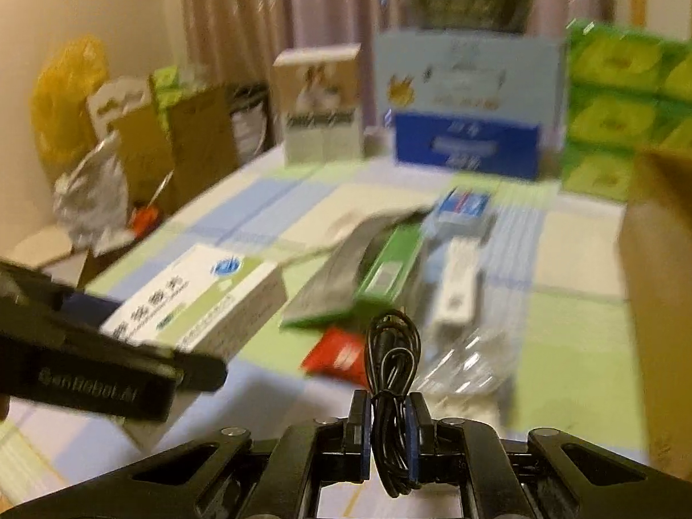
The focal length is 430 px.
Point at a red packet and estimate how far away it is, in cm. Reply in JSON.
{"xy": [334, 356], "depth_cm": 30.2}
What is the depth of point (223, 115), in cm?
134.3
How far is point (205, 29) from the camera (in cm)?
156.8
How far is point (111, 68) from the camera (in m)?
1.366
